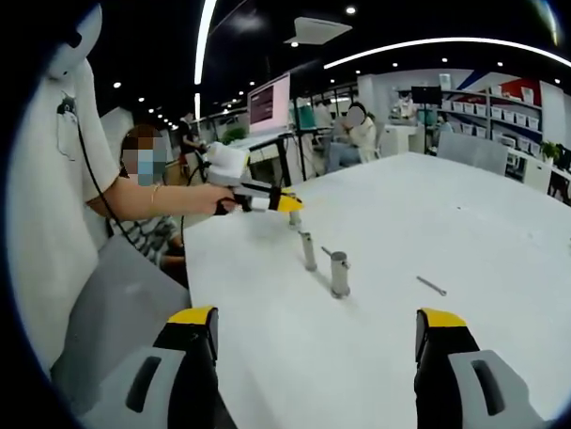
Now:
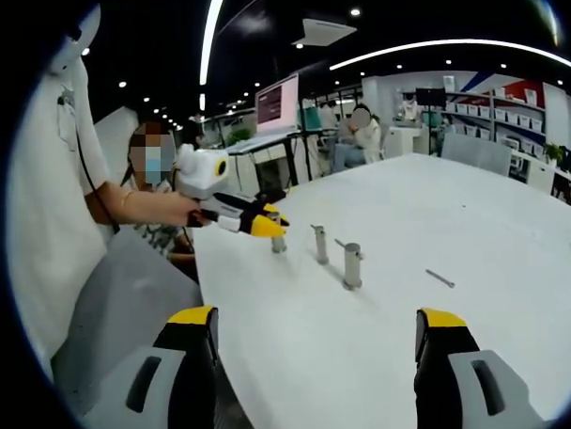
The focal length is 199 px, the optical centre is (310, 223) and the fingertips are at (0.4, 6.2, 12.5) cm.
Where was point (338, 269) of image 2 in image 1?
[326, 277]
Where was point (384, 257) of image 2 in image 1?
[374, 263]
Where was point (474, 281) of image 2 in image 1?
[468, 287]
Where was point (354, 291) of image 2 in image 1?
[342, 299]
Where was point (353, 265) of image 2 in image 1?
[340, 274]
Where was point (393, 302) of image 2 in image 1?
[382, 310]
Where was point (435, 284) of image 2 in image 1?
[427, 291]
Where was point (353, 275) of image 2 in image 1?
[341, 283]
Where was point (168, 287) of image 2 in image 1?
[159, 293]
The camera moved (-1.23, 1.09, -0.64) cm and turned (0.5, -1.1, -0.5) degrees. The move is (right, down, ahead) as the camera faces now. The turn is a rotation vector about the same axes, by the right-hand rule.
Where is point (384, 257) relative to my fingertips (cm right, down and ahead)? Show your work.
Match in image 1: (374, 263)
Lens distortion: small
Corrected for the turn = (374, 263) rotated by (-0.5, 1.1, 0.5) degrees = (378, 266)
Shift in y = 266 - 257 = 9 px, too small to triangulate
Depth by eye ~ 30.3 cm
Right of the camera ~ 12.0 cm
Down from the camera ~ 5.4 cm
Offset = (right, down, depth) - fingertips = (12.0, 5.4, 30.3) - (0.4, 6.2, 12.5) = (11.6, -0.8, 17.8) cm
If I closed now, would that point be between the fingertips? no
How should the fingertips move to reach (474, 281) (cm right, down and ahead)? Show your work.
Match in image 1: (468, 287)
Lens distortion: too large to triangulate
Depth by eye ~ 21.0 cm
Right of the camera ~ 24.4 cm
Down from the camera ~ 8.6 cm
Offset = (right, down, depth) - fingertips = (24.4, 8.6, 21.0) - (0.4, 6.2, 12.5) = (24.0, 2.4, 8.5) cm
If I closed now, would that point be between the fingertips? no
